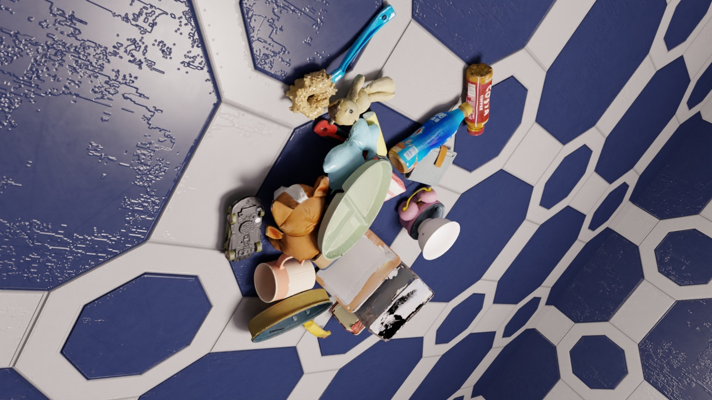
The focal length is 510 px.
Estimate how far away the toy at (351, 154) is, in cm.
97.8
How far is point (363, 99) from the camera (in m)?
0.91
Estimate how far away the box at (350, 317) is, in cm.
134.5
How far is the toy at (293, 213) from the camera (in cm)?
97.6
